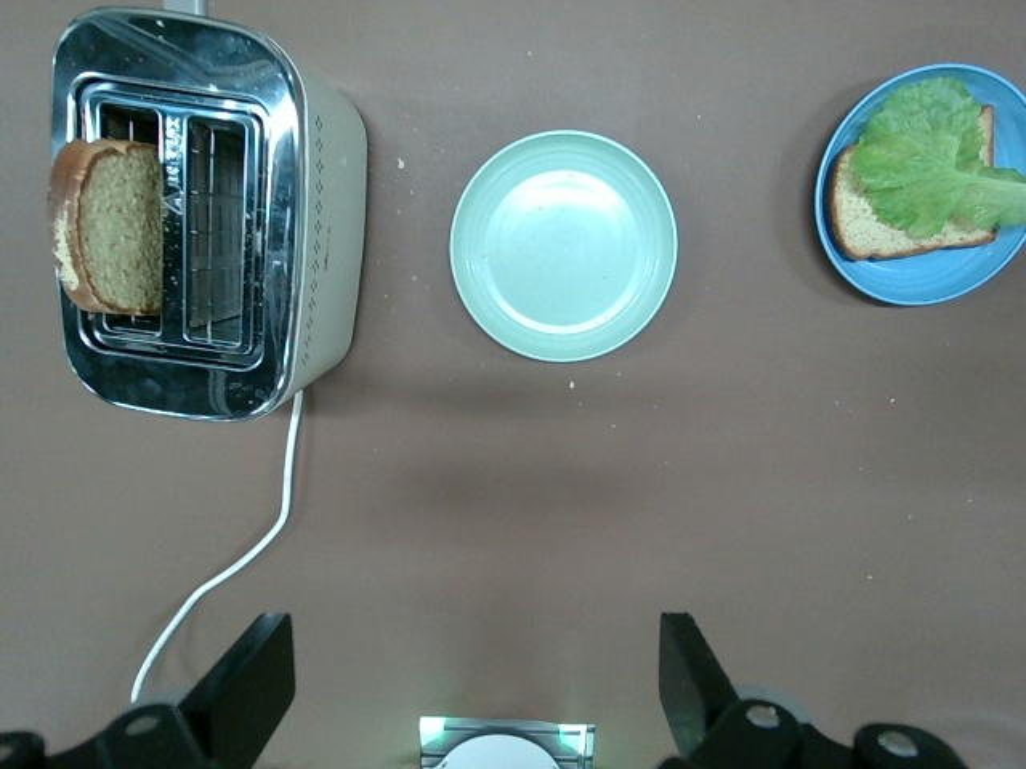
Prompt: What would the coordinates of the toaster be in the camera's reference frame (x right, y up, z backward), in inches?
Response: (-6.1, 5.9, -14.8)

Prompt: pos of the lettuce relative to cam, x right, y up, z backward, in inches
Response: (13.1, 7.3, -20.1)

